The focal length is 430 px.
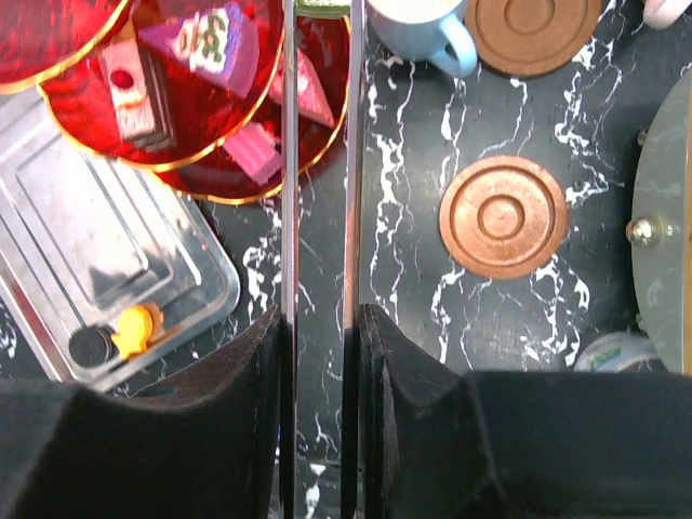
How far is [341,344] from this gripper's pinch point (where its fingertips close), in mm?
281

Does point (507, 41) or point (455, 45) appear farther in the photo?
point (507, 41)

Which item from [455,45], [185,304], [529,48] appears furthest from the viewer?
[185,304]

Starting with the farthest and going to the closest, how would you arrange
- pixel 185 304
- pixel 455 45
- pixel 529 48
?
1. pixel 185 304
2. pixel 529 48
3. pixel 455 45

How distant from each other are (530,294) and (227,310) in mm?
293

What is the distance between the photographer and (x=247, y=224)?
429mm

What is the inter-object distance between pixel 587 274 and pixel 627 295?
0.039 m

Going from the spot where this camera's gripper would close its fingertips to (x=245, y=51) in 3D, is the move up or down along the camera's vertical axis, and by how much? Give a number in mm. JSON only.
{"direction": "up", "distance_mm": 156}

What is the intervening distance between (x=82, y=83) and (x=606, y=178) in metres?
0.423

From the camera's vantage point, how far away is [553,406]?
1.29 inches

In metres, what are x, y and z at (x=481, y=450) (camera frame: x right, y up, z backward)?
(0.011, -0.016, -0.035)

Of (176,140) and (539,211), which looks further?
(539,211)

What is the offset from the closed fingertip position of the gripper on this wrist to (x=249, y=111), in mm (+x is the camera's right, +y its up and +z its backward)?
(-55, 115, -127)

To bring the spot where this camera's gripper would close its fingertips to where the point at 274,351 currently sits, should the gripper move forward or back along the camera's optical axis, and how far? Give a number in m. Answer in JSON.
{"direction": "back", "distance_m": 0.042}

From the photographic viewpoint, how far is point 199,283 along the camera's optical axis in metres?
0.443

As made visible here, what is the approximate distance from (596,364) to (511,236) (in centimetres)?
12.8

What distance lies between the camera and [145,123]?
27.4 cm

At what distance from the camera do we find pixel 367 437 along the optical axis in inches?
4.02

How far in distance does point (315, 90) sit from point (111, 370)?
1.210ft

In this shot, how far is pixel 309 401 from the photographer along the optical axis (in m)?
0.433

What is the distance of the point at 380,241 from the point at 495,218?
0.351 ft

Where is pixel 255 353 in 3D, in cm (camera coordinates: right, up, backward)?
(-2.1, -2.0, -9.6)

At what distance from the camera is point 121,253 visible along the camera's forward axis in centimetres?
45.6

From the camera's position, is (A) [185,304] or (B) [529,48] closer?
(B) [529,48]

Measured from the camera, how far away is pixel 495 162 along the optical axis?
1.225ft

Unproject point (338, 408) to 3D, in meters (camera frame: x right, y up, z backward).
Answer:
(-0.008, -0.145, -0.427)

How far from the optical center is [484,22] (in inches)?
14.45
